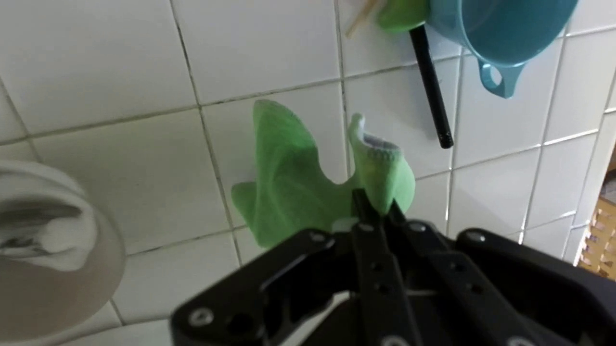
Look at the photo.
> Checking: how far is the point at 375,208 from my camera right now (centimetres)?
14.7
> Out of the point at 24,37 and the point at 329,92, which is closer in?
point at 24,37
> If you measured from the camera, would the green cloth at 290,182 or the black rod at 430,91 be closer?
green cloth
